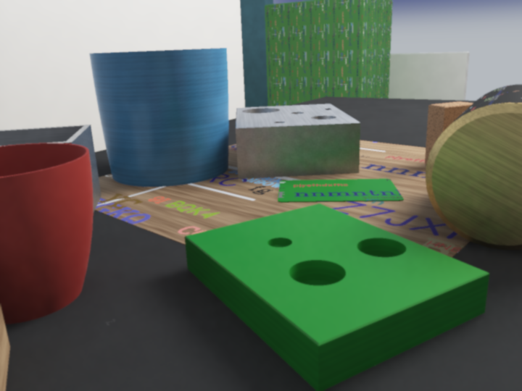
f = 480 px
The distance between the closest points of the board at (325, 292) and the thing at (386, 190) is 5.4 centimetres.
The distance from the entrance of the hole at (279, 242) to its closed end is 0.4 centimetres.
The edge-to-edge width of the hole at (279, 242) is 1.1 centimetres.
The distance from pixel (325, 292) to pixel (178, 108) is 22.9 centimetres.
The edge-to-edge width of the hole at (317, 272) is 2.2 centimetres.
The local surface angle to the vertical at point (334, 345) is 0 deg.
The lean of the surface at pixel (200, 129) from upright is 3 deg.
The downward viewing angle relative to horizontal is 17 deg.
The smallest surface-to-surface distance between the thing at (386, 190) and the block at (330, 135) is 1.3 centimetres.
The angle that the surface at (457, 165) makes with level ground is 90 deg.
